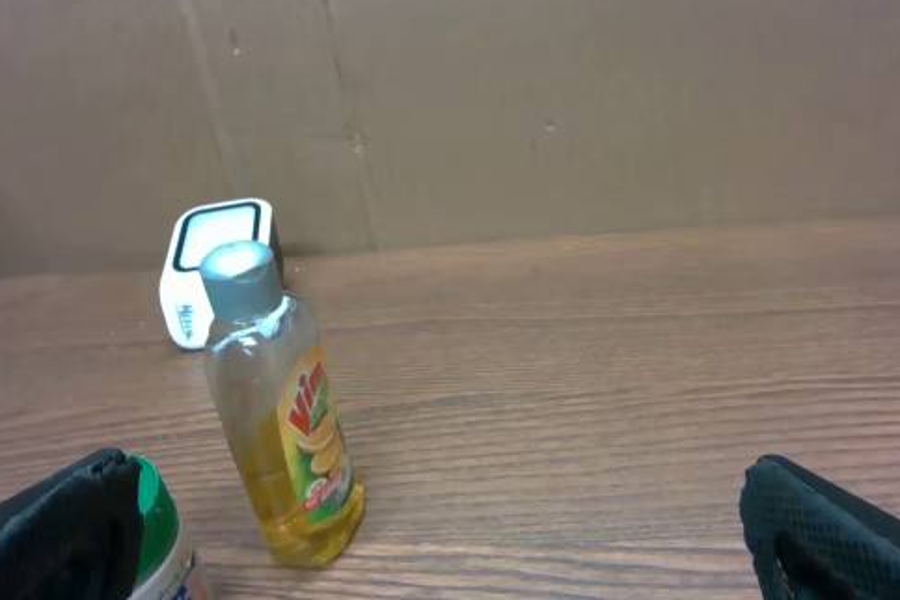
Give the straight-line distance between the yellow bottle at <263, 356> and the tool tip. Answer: Approximately 0.184 metres.
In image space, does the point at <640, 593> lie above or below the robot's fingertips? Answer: Below.
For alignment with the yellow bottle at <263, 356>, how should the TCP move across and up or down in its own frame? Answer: 0.083 metres to the left / 0.074 metres down.
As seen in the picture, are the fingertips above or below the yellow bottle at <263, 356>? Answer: Below.
